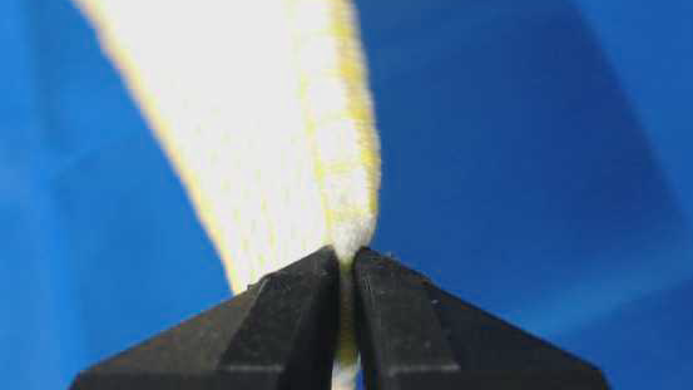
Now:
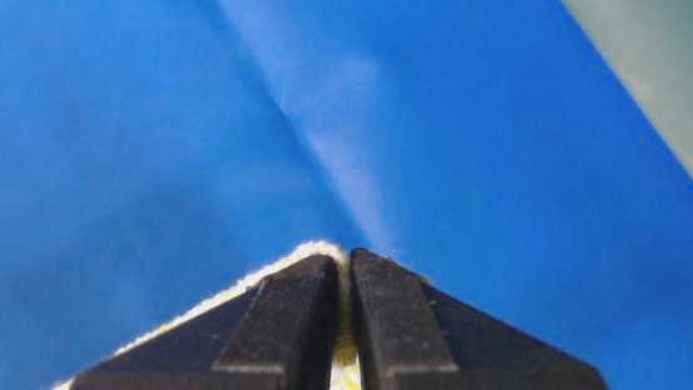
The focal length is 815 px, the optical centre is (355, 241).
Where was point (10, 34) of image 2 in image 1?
out of view
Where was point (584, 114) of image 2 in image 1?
out of view
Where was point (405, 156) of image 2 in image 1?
out of view
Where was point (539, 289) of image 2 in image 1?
out of view
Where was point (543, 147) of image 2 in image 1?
out of view
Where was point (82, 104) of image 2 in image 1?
out of view
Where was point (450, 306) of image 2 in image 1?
on the gripper
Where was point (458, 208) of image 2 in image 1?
out of view
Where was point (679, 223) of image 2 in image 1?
out of view
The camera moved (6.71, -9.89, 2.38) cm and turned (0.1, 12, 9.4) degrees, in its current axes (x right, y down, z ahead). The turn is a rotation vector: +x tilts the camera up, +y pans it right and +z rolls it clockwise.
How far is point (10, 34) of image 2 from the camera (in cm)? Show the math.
In image 1: out of view, so can't triangulate
Depth by eye ≈ 34.5 cm
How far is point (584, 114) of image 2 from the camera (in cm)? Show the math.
In image 1: out of view, so can't triangulate
Depth by eye ≈ 32.6 cm
